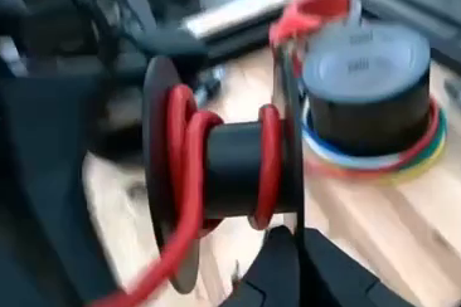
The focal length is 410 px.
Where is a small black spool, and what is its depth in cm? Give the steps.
Position in the image: (365, 66)
Edge pixels: (306, 89), (427, 89)
Size in pixels = 427 - 306 = 121 px
Actual size ≈ 9.7 cm
Depth = focal length × actual size / size in pixels = 410 × 9.7 / 121 = 32.9 cm
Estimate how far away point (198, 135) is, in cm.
10.8
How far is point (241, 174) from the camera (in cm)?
10.9
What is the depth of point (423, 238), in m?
0.30
